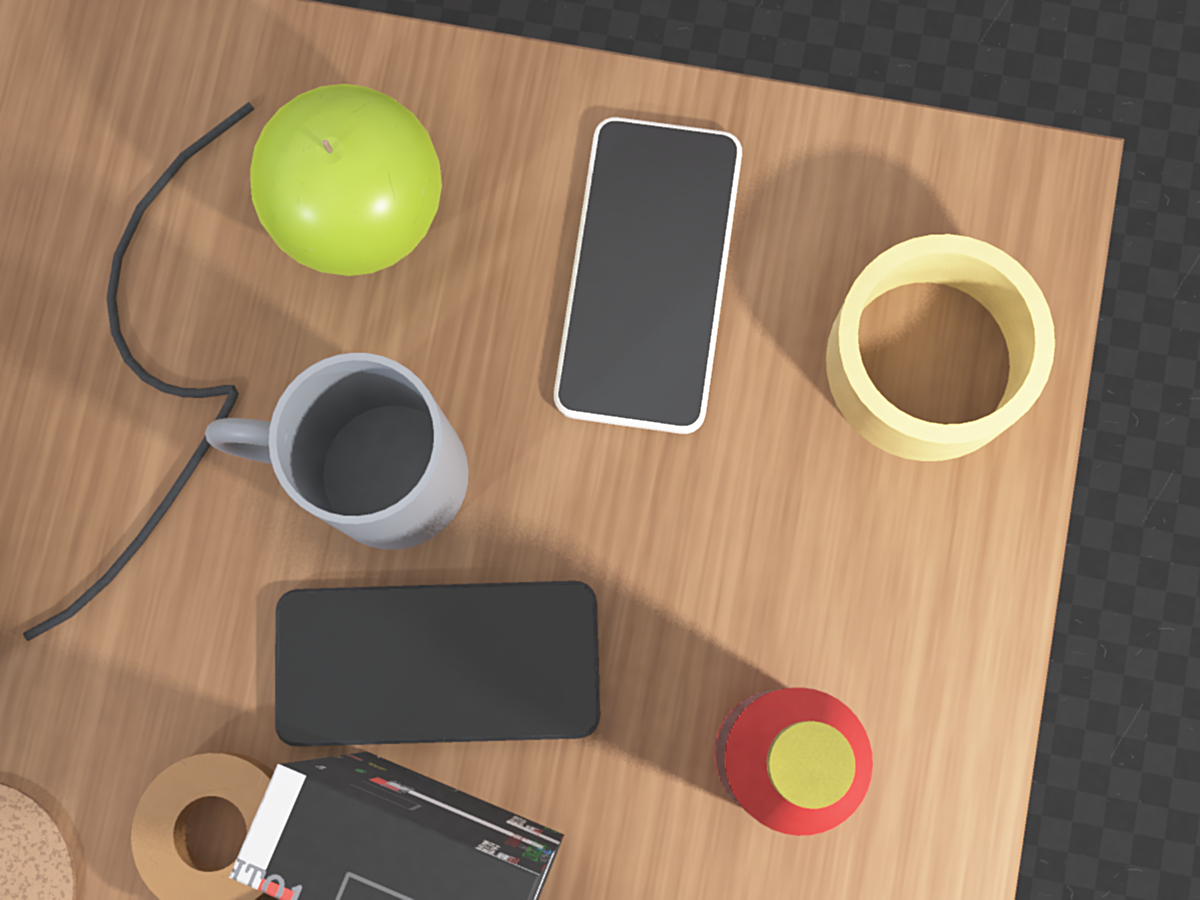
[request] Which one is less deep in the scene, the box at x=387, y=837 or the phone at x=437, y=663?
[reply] The box.
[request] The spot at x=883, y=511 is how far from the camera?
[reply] 71.5 cm.
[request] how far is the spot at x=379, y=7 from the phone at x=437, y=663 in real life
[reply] 105.8 cm.
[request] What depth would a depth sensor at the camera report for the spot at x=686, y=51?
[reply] 158.2 cm.
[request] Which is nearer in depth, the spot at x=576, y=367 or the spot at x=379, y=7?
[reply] The spot at x=576, y=367.
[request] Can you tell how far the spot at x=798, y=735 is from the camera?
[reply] 55.7 cm.
